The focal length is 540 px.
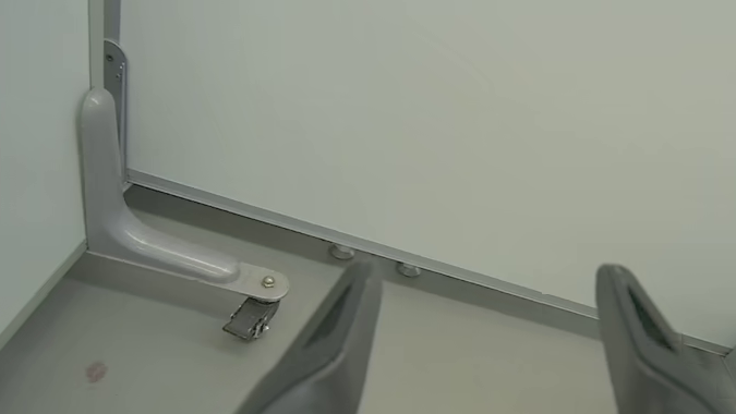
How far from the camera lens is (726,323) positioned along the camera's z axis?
72.7 centimetres

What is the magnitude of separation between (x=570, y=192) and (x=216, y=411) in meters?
0.48

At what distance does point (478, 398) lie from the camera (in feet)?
2.17

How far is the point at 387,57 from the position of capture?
1.922 feet

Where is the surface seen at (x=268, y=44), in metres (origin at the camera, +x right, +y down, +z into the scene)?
(-0.099, -0.171, 0.598)

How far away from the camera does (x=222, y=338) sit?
2.127ft

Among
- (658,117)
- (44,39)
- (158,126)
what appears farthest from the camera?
(158,126)

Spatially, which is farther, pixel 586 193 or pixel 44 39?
pixel 586 193

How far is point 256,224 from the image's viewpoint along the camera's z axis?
2.678ft

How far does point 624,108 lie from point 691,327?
16.00 inches

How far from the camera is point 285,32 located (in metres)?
0.59

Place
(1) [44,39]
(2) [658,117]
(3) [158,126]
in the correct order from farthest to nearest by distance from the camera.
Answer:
(3) [158,126]
(2) [658,117]
(1) [44,39]

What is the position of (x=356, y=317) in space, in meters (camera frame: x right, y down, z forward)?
(-0.002, 0.019, 0.090)

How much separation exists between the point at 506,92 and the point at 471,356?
36.2 centimetres

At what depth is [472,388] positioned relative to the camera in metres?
0.67

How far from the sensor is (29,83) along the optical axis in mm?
436

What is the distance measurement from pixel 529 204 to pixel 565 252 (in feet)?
0.32

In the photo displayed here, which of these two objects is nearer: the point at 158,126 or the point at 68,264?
the point at 68,264

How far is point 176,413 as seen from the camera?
563mm

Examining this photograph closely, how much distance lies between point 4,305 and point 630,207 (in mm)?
663

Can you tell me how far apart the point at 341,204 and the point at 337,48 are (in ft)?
0.65

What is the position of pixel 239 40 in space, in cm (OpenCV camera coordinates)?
(-12.9, -17.3, 60.1)

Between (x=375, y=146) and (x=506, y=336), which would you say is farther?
(x=506, y=336)
